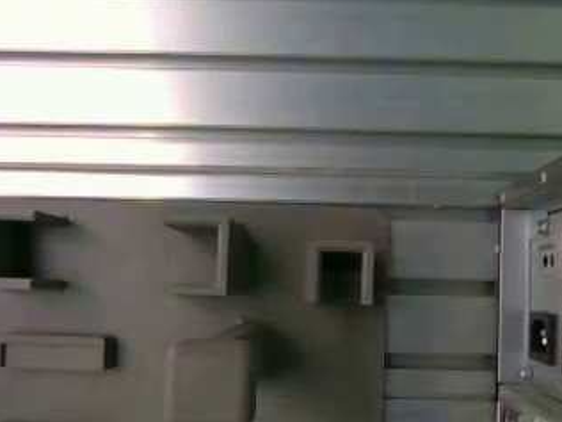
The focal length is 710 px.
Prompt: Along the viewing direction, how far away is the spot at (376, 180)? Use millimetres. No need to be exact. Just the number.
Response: 381

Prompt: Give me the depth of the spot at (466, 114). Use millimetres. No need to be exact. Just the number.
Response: 381

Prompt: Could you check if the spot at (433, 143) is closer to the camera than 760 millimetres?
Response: Yes

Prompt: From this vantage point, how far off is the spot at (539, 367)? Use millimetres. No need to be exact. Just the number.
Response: 330

